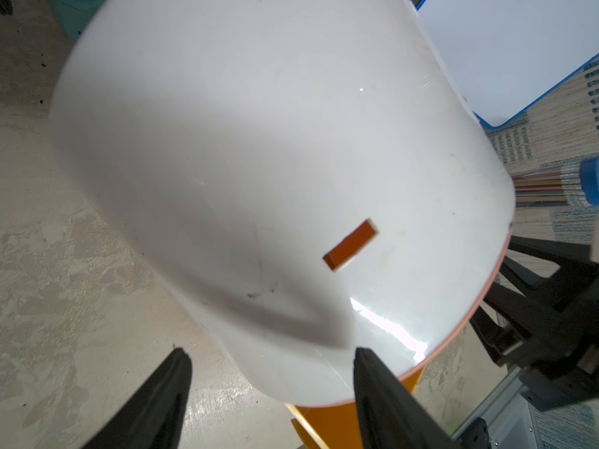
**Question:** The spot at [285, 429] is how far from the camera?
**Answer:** ~13.0 inches.

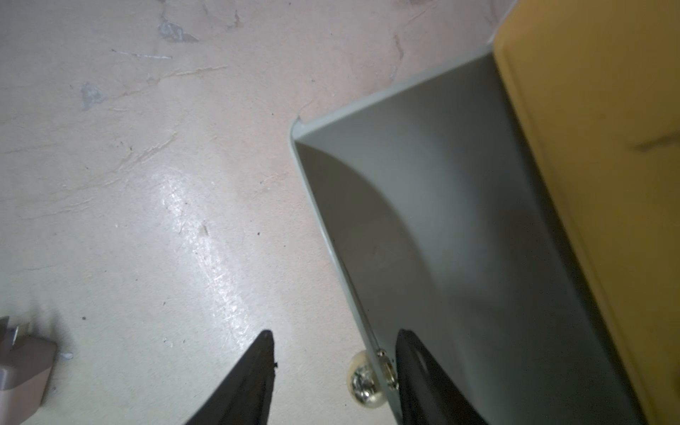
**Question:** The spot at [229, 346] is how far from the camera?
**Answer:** ~6.8 inches.

